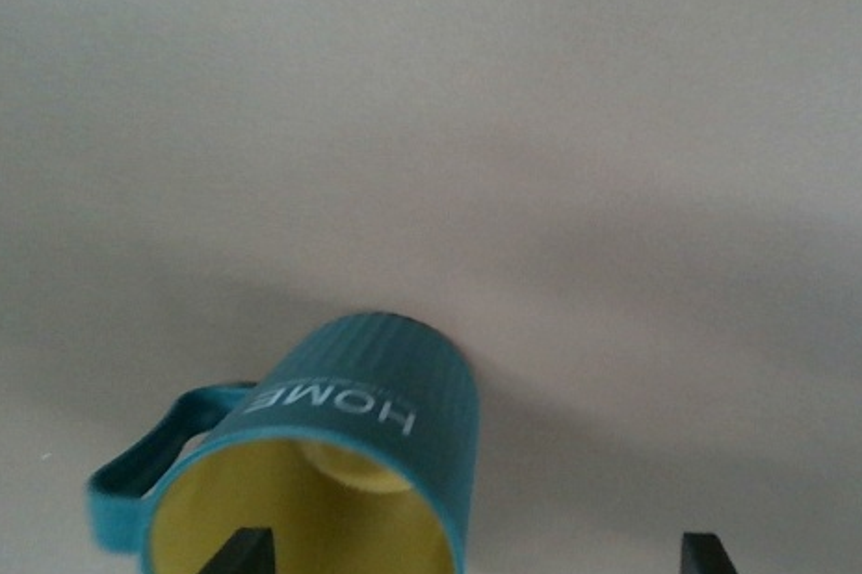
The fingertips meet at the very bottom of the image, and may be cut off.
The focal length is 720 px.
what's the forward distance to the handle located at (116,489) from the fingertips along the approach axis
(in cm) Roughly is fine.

3

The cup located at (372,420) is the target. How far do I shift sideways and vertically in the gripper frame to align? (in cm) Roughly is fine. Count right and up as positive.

-3, 2

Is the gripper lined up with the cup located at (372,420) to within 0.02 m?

nope

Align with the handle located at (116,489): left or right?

left

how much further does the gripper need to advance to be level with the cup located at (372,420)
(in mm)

26

